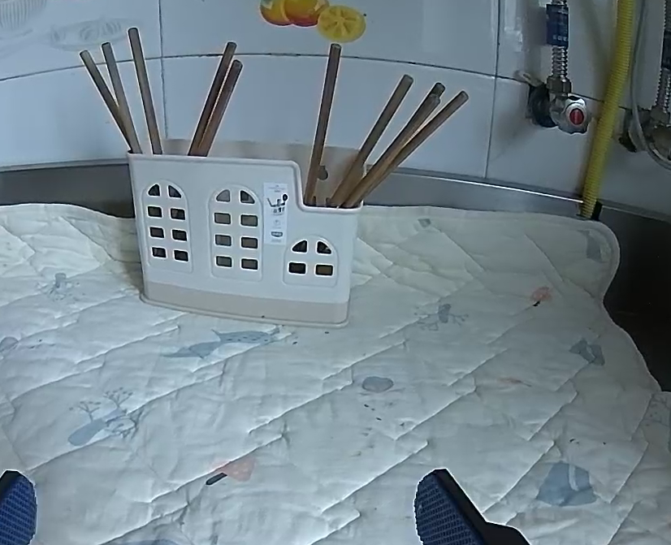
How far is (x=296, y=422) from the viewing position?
318 mm

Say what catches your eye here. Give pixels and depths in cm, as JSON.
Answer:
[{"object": "chopstick holder", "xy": [244, 234], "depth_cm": 39.8}]

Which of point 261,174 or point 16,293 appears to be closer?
point 261,174

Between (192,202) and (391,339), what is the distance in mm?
199

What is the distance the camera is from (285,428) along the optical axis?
1.021 feet

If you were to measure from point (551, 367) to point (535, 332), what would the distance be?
0.182ft

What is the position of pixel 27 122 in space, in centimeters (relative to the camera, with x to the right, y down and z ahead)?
(-33.0, -18.1, 46.5)

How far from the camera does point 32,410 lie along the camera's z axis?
29.0cm

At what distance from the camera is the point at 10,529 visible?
7.3 cm

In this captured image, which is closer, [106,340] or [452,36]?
[106,340]

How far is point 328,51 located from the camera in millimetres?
452

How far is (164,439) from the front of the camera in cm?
28.7

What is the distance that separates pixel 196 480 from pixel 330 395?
11.7 cm

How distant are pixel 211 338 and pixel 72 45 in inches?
13.47

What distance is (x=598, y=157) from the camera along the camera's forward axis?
0.475 m

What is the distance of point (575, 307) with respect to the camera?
50.2 cm

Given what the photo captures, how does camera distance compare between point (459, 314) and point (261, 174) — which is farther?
point (459, 314)

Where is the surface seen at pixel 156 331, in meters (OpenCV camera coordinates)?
(-0.149, 0.049, 0.398)
